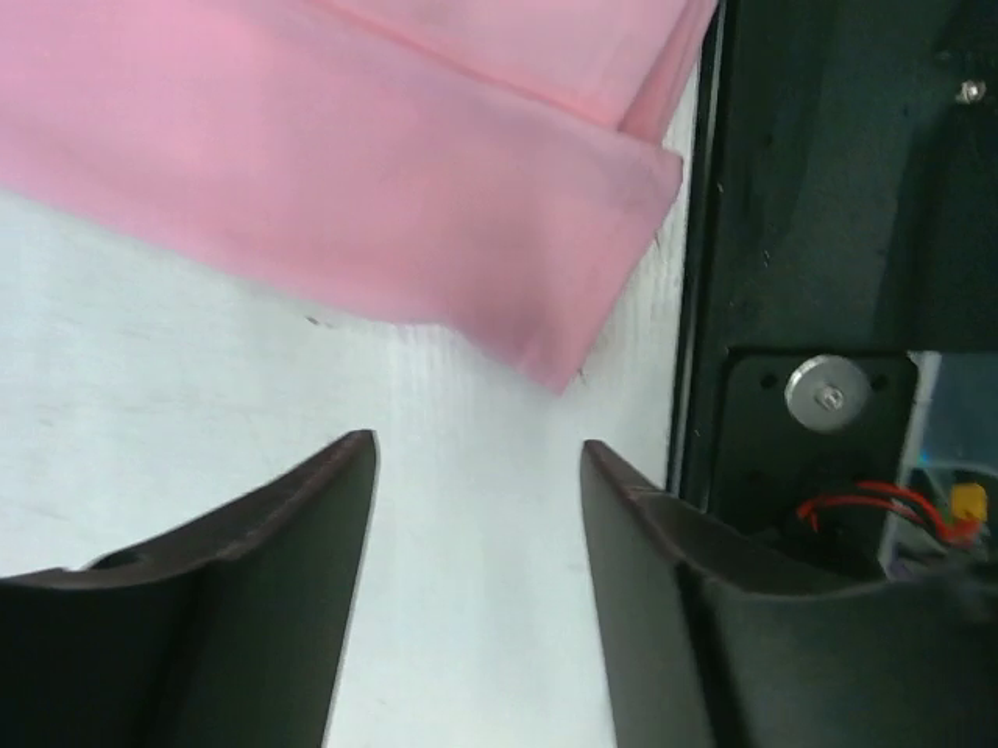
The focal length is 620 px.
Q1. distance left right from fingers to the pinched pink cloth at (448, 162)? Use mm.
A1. From here, 14 mm left.

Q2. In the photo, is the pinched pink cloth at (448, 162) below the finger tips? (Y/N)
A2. N.

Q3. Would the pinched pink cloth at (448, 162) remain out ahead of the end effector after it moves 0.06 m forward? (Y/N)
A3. Y

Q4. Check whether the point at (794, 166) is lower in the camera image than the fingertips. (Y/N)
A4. N.

